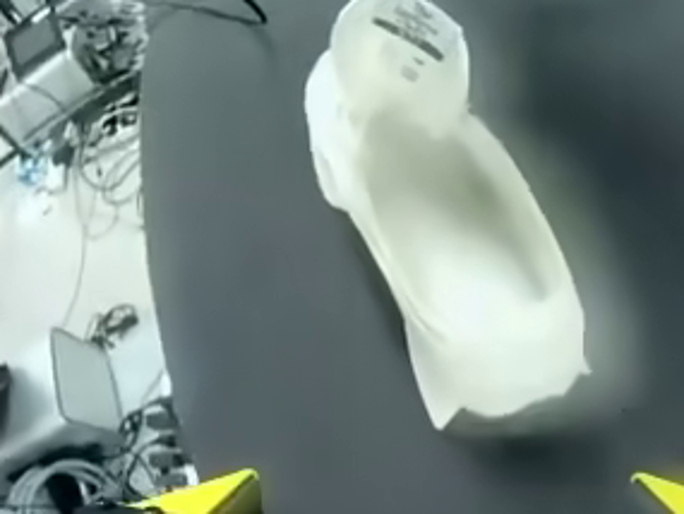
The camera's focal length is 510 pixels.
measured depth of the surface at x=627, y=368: 247 millimeters
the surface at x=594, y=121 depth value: 329 millimeters
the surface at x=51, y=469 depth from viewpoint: 899 millimeters
